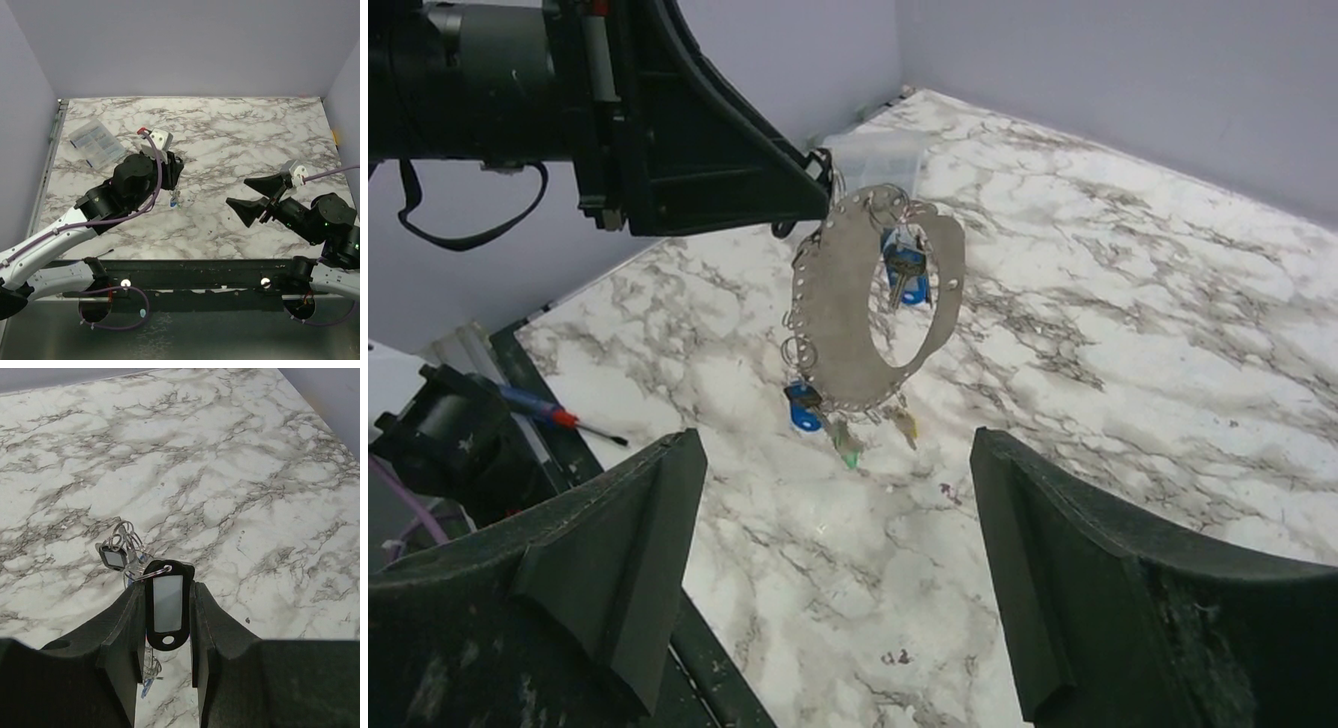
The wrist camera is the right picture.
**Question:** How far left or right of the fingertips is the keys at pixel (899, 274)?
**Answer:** right by 2.7 cm

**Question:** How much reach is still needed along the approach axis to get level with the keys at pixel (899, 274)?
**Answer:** 13.8 cm

